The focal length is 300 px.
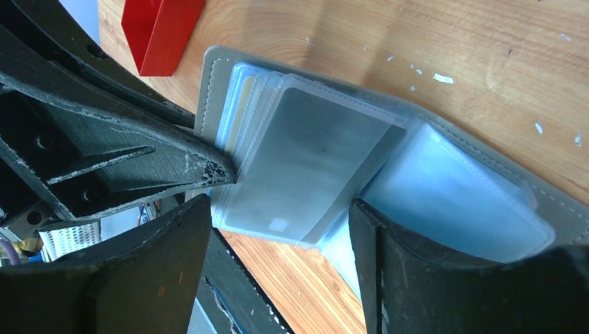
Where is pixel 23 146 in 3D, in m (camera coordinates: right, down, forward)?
(-0.105, -0.007, 0.116)

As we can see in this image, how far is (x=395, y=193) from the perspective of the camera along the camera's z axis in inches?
5.00

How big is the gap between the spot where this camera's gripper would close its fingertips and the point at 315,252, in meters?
0.07

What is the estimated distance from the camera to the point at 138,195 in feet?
0.45

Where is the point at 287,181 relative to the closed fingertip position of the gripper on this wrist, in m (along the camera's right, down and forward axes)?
(0.004, -0.010, -0.014)

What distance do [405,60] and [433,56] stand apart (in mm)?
12

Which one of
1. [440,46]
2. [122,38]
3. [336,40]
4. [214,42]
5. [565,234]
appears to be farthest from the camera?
[122,38]

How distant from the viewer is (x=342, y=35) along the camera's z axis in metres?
0.15

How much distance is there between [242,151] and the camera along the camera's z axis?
126 millimetres

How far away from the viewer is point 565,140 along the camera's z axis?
0.327 ft

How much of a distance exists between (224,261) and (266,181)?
0.20 metres

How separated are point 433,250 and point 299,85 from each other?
69mm

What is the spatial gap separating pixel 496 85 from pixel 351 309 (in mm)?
147

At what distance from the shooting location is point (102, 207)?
0.14 metres

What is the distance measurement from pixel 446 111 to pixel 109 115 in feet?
0.45

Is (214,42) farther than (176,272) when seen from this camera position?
Yes

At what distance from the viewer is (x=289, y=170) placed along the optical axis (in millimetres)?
131

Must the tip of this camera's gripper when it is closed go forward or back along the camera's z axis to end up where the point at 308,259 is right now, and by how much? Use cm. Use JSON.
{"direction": "forward", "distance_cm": 5.7}

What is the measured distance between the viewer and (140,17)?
0.28m

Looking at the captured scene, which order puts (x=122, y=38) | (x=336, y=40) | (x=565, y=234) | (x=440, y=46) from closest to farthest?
(x=565, y=234), (x=440, y=46), (x=336, y=40), (x=122, y=38)

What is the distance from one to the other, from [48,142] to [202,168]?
65 mm

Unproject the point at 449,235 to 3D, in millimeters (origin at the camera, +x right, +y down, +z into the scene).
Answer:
(60, 27, 113)

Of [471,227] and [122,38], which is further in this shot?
[122,38]

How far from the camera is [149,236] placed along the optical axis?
91 millimetres

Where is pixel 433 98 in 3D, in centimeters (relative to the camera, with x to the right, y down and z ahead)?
(6.1, -2.9, 12.8)

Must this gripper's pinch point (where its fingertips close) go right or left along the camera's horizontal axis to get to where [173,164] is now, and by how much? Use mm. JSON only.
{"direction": "left", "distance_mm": 45}

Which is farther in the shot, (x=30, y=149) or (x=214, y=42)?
(x=214, y=42)
